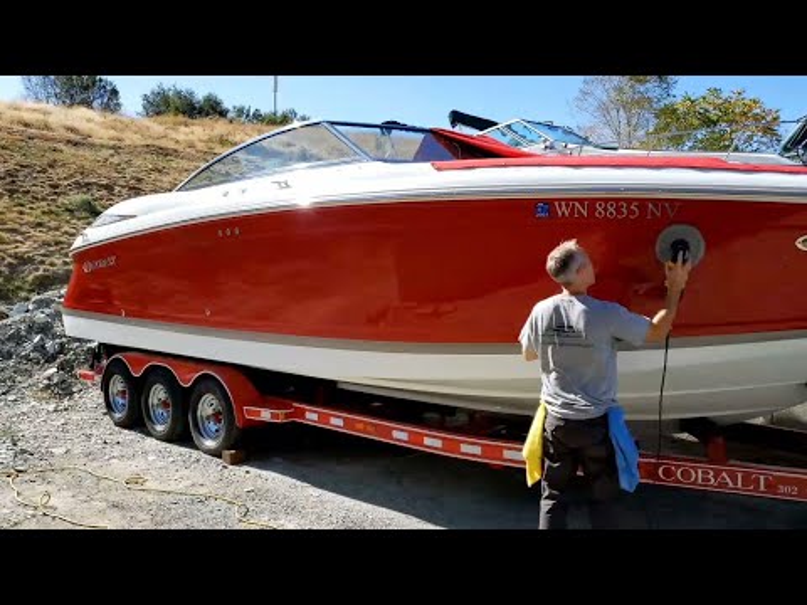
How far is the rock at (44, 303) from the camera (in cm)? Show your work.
Edge pixels: (29, 304), (58, 300)
True size: about 38.2 cm
Size in the image = sqrt((58 - 29)^2 + (304 - 300)^2) = 29 px
Focal length: about 770 px
Distance = focal length * true size / size in the image = 770 * 38.2 / 29 = 1014.3 cm
